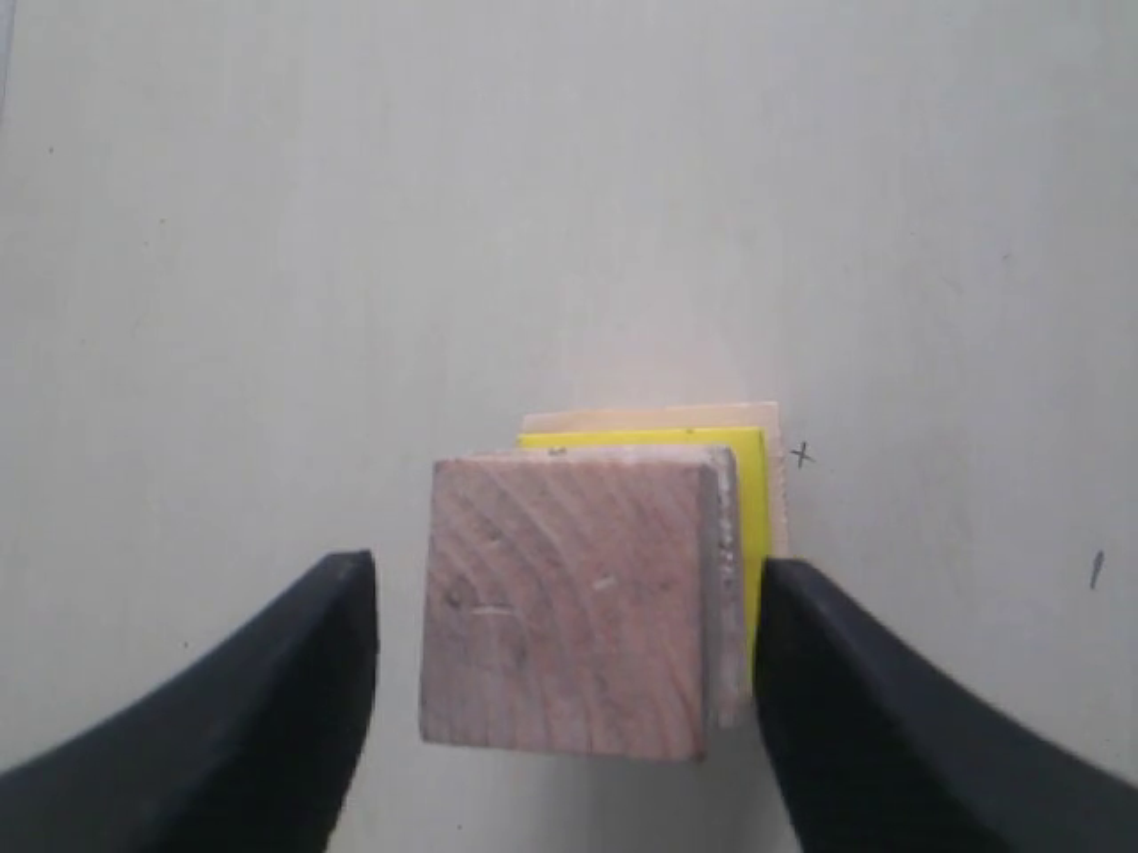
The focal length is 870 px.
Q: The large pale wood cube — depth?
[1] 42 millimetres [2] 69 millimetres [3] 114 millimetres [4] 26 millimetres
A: 3
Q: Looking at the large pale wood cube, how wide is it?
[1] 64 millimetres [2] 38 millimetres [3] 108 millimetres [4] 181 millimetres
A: 2
